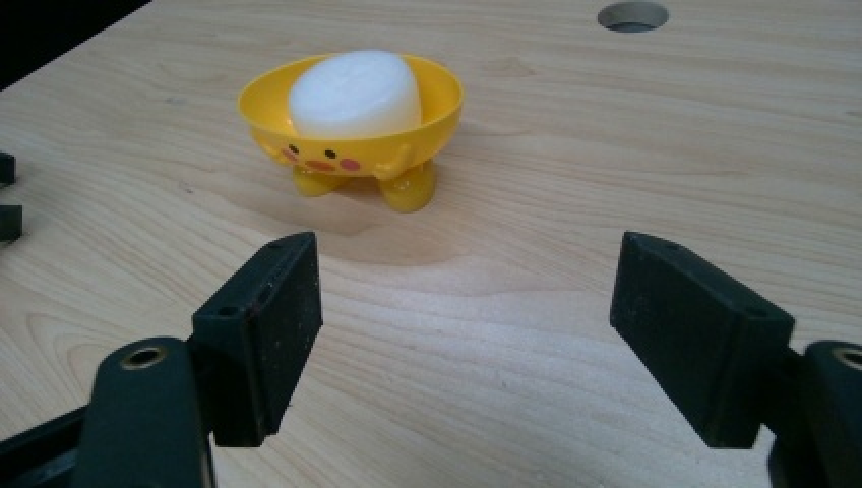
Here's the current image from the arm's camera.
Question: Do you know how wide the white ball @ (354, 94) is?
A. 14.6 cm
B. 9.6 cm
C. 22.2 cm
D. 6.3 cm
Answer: D.

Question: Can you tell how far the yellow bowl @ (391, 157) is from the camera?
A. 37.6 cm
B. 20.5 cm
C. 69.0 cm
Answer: B.

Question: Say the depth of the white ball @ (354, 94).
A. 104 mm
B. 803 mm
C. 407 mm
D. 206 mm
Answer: D.

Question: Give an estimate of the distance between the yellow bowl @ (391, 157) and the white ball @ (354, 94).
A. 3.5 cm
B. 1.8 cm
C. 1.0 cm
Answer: A.

